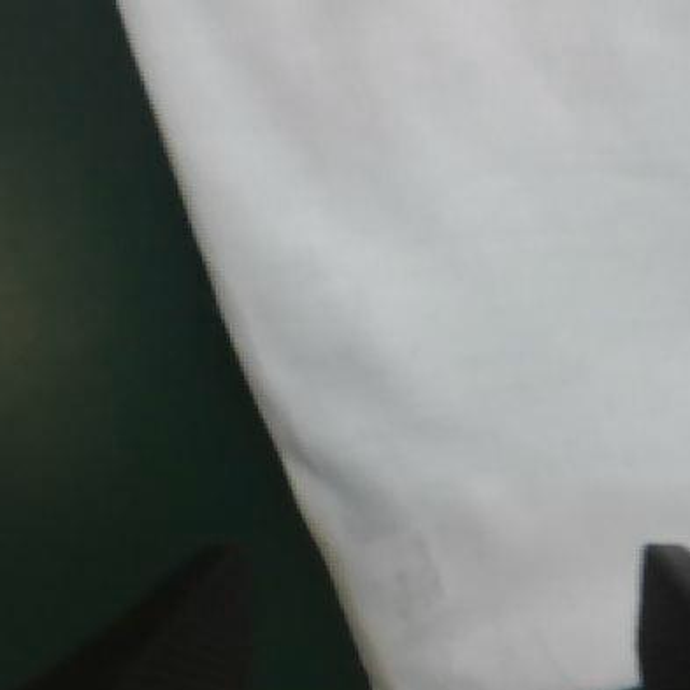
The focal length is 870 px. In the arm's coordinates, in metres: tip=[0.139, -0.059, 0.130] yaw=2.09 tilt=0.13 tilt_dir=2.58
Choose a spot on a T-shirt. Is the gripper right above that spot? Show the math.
T-shirt: pixel (592, 316)
Where the gripper would land: (420, 463)
Gap right in the image ≈ 0.034 m
Gap up in the image ≈ 0.027 m
Image right, in the arm's axes = (cos(yaw), sin(yaw)) = (cos(2.09), sin(2.09)) = (-0.496, 0.868)
Image up, in the arm's axes = (-sin(yaw), cos(yaw)) = (-0.868, -0.496)
Move = gap right * image right + gap up * image up = 0.034 * (-0.496, 0.868) + 0.027 * (-0.868, -0.496) = (-0.040, 0.016) m
New position = tip + move = (0.139, -0.059) + (-0.040, 0.016) = (0.099, -0.043) m
Distance to move = sqrt((-0.040)^2 + 0.016^2) = 0.043 m
Lined up (within 0.02 m)? 0.043 >= 0.02, so no
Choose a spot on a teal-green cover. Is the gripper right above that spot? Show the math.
Teal-green cover: pixel (28, 352)
Where the gripper would land: (420, 463)
Gap right in the image ≈ -0.067 m
Gap up in the image ≈ 0.027 m
Image right, in the arm's axes = (cos(yaw), sin(yaw)) = (cos(2.09), sin(2.09)) = (-0.496, 0.868)
Image up, in the arm's axes = (-sin(yaw), cos(yaw)) = (-0.868, -0.496)
Move = gap right * image right + gap up * image up = -0.067 * (-0.496, 0.868) + 0.027 * (-0.868, -0.496) = (0.010, -0.072) m
New position = tip + move = (0.139, -0.059) + (0.010, -0.072) = (0.149, -0.131) m
Distance to move = sqrt(0.010^2 + (-0.072)^2) = 0.073 m
Lined up (within 0.02 m)? 0.073 >= 0.02, so no
